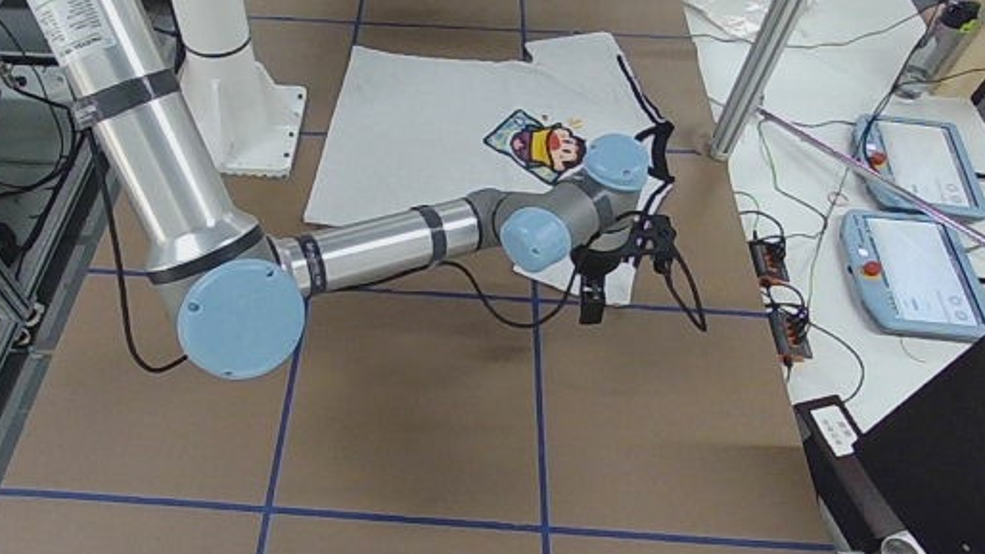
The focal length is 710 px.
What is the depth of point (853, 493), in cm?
107.9
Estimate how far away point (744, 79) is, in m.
1.29
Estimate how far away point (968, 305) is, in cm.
132.4
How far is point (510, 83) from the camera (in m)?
1.58
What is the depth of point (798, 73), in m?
1.77
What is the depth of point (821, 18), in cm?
191.5
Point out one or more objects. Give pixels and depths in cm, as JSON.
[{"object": "orange grey usb hub", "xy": [769, 259], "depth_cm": 137.9}, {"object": "metal reacher grabber tool", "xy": [846, 158], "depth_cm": 155.9}]
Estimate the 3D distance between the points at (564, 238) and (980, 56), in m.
1.49
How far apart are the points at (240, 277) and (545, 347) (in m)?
0.68
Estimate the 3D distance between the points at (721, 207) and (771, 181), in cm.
28.0
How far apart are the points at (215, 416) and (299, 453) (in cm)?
14.9
